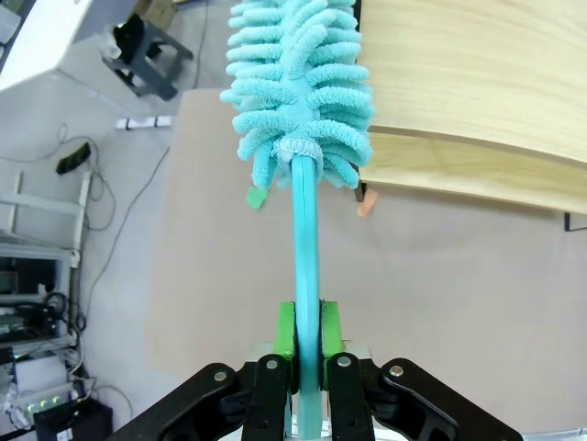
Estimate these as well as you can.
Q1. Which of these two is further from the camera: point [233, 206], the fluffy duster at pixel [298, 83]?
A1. It would be point [233, 206].

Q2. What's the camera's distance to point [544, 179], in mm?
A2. 346 mm.

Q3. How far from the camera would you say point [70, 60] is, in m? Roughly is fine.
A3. 2.07 m, roughly.

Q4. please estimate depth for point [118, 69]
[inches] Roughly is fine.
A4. It's 61 in away.

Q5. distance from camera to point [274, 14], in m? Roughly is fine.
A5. I'd say 0.14 m.

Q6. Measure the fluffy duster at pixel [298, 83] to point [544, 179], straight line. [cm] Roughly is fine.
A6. Just about 38 cm.

